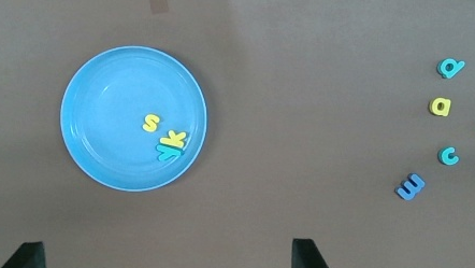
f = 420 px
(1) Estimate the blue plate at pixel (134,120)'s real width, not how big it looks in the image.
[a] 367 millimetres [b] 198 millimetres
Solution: b
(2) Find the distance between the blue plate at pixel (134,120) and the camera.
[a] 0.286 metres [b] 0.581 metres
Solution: b
